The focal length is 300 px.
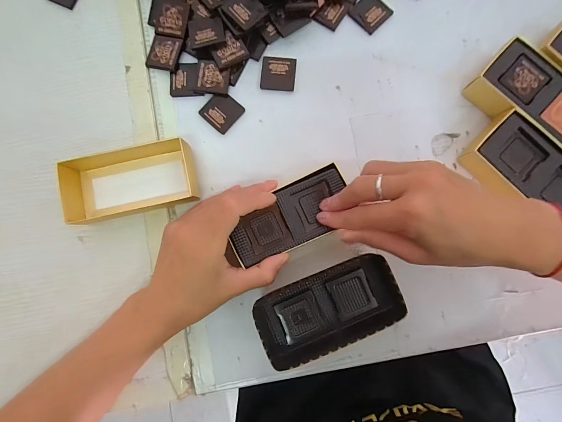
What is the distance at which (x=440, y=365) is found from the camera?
0.39 metres

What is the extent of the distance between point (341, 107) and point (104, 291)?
11.54 inches

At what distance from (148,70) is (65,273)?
0.22 metres

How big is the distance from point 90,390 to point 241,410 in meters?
0.24

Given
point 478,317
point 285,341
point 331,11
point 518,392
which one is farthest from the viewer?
point 518,392

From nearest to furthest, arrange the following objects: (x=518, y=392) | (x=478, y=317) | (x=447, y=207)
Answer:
(x=447, y=207), (x=478, y=317), (x=518, y=392)

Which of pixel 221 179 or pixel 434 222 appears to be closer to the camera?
pixel 434 222

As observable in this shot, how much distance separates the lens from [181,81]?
0.999ft

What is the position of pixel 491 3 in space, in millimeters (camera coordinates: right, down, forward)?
(218, -215, 317)

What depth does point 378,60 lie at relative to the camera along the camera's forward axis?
31.0 cm

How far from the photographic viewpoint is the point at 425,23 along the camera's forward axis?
315mm

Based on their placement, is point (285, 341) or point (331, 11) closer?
point (285, 341)

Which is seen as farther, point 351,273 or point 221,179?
point 221,179

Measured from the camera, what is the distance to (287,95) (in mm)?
305

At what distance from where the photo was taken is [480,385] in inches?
15.90

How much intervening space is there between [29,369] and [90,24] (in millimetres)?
346

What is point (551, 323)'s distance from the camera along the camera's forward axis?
0.928 ft

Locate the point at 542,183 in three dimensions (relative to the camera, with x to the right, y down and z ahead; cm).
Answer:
(23.2, -2.4, 26.9)

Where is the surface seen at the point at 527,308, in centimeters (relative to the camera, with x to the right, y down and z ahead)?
(23.0, 9.1, 28.4)

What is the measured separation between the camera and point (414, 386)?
0.35 meters

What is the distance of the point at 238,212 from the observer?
0.22 m

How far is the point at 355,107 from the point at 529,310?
252mm

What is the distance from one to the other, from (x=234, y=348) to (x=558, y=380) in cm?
124.9
